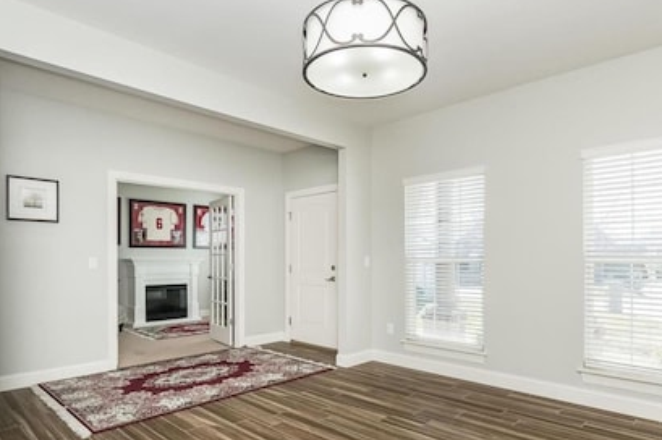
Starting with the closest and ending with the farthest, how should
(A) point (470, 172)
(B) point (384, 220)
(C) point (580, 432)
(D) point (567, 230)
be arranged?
(C) point (580, 432), (D) point (567, 230), (A) point (470, 172), (B) point (384, 220)

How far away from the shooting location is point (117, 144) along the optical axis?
4919mm

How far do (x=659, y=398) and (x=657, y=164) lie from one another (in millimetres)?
1722

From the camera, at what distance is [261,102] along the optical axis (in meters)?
4.14

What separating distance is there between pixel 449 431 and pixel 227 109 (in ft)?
10.1

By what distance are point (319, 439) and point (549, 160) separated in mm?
2931

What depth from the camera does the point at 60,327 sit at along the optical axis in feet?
14.3

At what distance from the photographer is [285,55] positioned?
3.51m

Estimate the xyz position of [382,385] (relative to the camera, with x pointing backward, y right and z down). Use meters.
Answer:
(-4.10, 0.49, 1.56)

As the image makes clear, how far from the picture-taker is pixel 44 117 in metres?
4.45

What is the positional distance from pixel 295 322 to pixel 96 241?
2738 mm

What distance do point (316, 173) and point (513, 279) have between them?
2.97 m

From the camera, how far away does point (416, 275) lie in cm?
478

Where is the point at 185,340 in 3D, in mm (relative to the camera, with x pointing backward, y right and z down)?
(-6290, -2074, 1730)

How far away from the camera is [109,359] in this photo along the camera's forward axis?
15.1 feet

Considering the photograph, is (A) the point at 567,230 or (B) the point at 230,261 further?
(B) the point at 230,261

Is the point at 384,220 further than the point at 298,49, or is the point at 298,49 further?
the point at 384,220

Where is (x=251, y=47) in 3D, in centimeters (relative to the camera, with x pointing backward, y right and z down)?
(-339, -59, -127)

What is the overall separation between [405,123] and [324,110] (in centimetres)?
94

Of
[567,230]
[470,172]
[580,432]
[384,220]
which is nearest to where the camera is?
[580,432]

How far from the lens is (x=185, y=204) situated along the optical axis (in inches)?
326

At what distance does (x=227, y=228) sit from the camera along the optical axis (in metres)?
6.01

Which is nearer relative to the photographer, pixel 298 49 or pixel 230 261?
pixel 298 49
